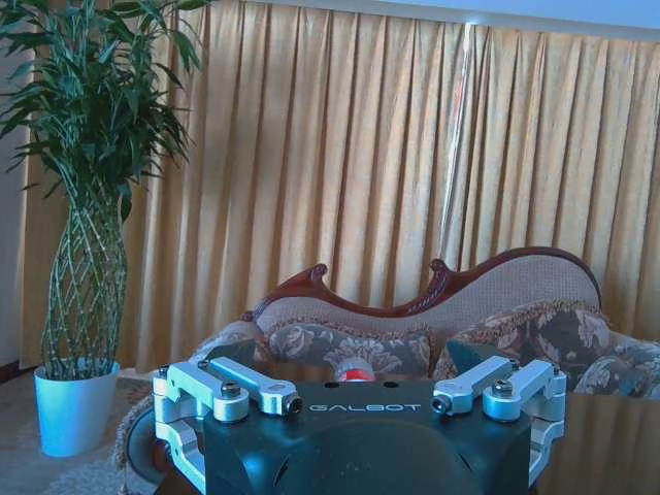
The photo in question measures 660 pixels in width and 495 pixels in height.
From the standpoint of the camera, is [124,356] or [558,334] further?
[124,356]

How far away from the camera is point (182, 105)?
2401 mm

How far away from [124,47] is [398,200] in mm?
1631

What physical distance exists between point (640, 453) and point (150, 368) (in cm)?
239.6

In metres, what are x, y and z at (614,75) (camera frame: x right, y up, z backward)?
(1.712, 1.070, -2.447)

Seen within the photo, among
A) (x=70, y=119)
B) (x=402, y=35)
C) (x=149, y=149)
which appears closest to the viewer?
(x=70, y=119)

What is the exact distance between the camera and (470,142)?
96.08 inches

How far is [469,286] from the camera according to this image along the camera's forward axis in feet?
6.37

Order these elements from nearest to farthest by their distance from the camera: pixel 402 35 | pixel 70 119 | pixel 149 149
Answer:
pixel 70 119 < pixel 149 149 < pixel 402 35

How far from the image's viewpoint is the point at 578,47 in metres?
2.44

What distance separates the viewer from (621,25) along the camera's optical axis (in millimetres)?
2212

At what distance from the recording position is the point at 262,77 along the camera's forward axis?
2410 mm

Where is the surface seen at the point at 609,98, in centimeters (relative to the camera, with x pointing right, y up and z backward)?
(169.1, 93.5, -245.2)

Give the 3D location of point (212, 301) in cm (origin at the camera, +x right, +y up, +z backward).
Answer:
(-73.4, -30.5, -251.4)

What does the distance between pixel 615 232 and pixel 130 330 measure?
3.05 meters

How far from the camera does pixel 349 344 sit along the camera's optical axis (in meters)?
1.68

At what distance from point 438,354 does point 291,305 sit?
26.99 inches

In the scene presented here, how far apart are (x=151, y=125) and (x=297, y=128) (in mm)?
915

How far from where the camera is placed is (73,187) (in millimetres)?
1716

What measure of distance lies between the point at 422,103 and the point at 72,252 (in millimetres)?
1994

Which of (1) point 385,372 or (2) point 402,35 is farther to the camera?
(2) point 402,35

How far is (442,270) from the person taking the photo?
6.396 feet
